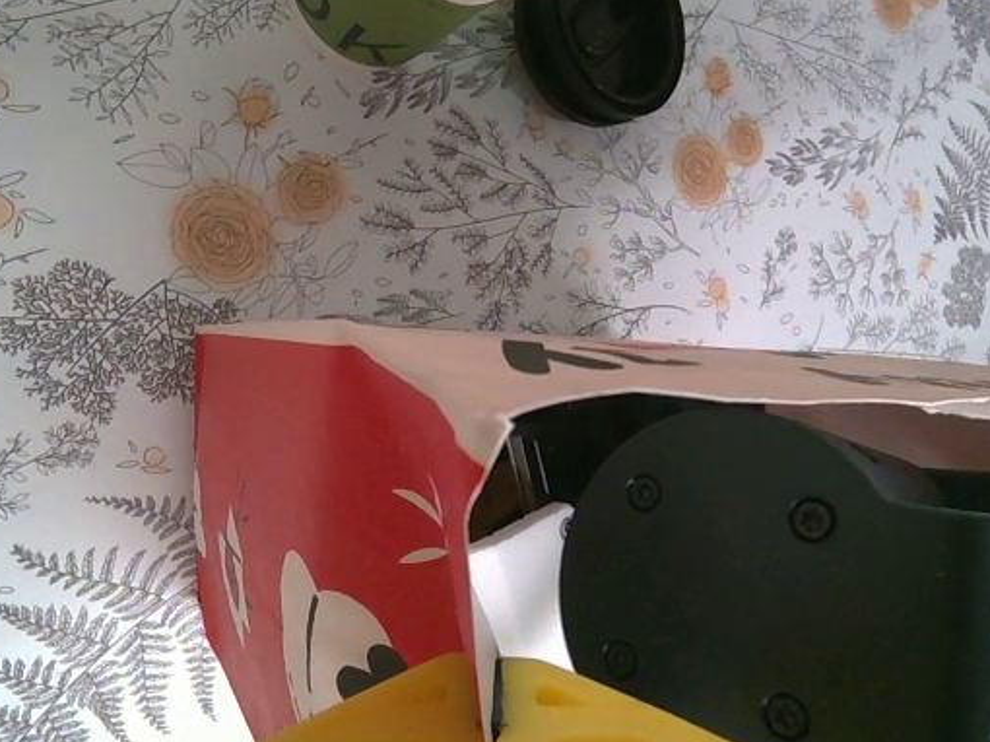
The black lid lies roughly 35.3cm from the fingertips.
